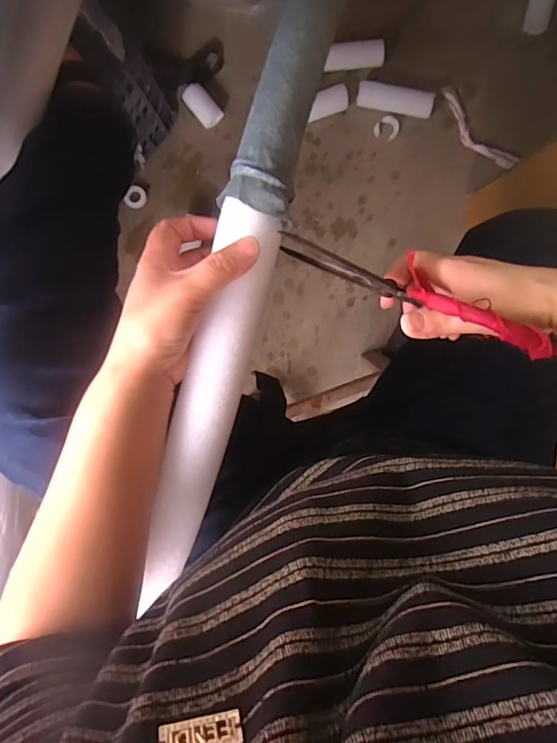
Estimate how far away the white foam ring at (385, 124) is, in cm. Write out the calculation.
Endpoints: (373, 128), (400, 128)
Real size ≈ 5.4 cm
Size in the image = 400 - 373 = 27 px
Focal length ≈ 470 px
Distance from the camera = focal length × real size / size in the image = 470 × 5.4 / 27 = 94.0 cm
